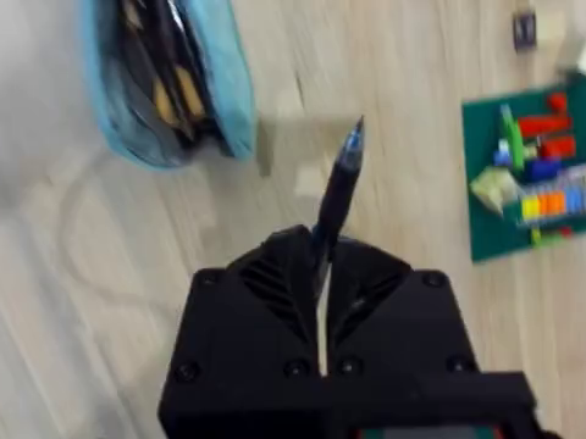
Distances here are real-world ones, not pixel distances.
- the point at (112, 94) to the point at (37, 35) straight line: 110 mm
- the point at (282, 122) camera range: 375 mm
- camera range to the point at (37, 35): 325 mm
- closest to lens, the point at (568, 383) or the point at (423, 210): The point at (423, 210)
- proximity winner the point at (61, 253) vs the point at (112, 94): The point at (112, 94)
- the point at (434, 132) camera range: 406 mm
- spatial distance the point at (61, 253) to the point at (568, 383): 567 mm
